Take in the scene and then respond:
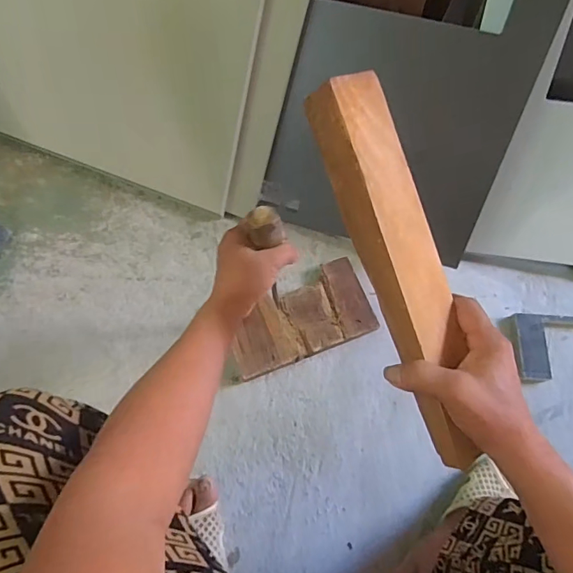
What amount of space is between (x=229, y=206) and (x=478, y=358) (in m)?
0.502

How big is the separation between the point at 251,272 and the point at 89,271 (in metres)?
0.390

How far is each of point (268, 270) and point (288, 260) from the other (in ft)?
0.106

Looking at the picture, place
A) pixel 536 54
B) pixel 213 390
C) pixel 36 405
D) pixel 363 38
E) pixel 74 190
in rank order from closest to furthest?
pixel 36 405, pixel 213 390, pixel 536 54, pixel 363 38, pixel 74 190

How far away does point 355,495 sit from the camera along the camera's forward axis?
616 mm

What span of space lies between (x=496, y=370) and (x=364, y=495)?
36.2 cm

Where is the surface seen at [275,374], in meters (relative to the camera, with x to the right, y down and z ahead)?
(-0.015, 0.129, 0.673)

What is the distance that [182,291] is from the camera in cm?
71.1

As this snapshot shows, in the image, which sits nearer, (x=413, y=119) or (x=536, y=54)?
(x=536, y=54)

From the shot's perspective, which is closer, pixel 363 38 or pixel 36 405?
pixel 36 405

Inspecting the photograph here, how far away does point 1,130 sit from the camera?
78.3cm

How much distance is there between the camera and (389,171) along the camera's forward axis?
1.151 feet

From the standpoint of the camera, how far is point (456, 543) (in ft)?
1.685

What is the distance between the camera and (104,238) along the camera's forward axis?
2.431 feet

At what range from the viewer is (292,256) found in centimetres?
47.7

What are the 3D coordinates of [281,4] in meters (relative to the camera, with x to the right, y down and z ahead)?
(-0.007, -0.373, 0.590)

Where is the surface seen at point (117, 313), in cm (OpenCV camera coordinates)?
(-25.7, 4.0, 69.8)

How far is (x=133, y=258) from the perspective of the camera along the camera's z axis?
73.0 cm

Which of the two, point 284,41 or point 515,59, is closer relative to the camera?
point 515,59

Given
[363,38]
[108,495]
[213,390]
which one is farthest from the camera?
[363,38]

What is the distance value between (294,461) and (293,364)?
0.432ft

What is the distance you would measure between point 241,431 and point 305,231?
0.336 meters

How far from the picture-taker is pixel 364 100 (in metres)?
0.348
